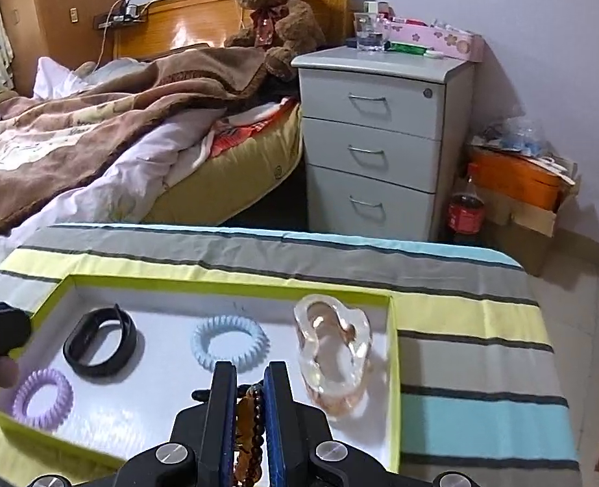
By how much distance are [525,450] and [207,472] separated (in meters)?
0.231

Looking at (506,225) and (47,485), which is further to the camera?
(506,225)

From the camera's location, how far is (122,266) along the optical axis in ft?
1.231

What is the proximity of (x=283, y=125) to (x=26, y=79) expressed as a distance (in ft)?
6.461

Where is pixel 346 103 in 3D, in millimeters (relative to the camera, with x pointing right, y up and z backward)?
(126, 353, -967)

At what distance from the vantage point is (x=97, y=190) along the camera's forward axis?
2.153ft

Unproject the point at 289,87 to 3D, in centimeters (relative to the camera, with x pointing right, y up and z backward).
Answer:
(-2.1, 45.9, -112.1)

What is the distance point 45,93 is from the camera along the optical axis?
5.260 feet

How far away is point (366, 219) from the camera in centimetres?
111.9

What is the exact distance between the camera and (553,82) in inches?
39.22

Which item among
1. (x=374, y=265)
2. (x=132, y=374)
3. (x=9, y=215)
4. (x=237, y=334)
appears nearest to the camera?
(x=132, y=374)

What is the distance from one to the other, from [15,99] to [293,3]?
1489mm

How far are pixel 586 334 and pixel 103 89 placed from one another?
1.754 m

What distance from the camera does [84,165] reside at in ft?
2.590

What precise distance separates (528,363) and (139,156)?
0.735 m

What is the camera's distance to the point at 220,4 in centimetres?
147.7

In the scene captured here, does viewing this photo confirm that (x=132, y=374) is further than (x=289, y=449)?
Yes

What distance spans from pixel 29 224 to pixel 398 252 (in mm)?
591

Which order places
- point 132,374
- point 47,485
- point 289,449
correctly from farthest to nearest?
point 132,374 → point 289,449 → point 47,485

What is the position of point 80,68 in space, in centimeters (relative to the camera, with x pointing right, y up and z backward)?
(-113.1, 97.2, -176.6)

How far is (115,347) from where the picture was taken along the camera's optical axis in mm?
282

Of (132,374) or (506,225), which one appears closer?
(132,374)

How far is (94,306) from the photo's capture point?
1.058 feet
